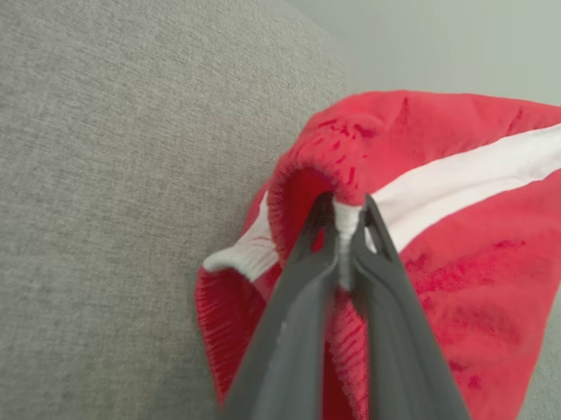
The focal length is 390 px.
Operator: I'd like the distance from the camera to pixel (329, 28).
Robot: 66.8 centimetres
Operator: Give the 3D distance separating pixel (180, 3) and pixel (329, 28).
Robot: 53.7 centimetres
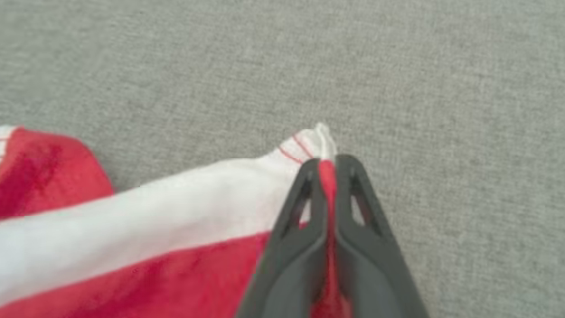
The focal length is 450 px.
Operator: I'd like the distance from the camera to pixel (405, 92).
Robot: 16.4 centimetres
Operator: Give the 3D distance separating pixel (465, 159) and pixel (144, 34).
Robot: 13.7 centimetres
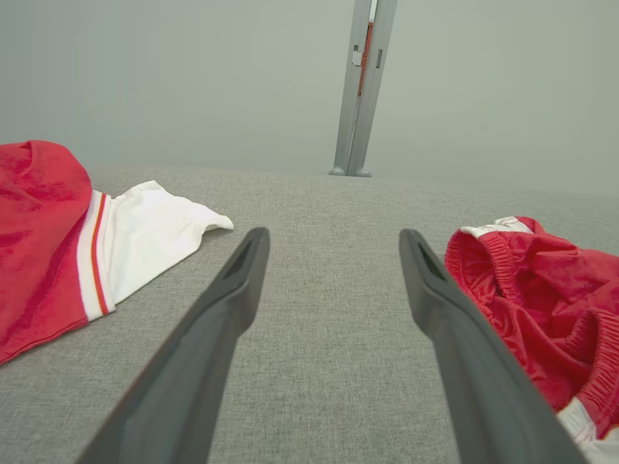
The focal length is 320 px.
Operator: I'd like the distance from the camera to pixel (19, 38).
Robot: 53.9 centimetres
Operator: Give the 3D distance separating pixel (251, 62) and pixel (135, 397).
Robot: 65.2 centimetres
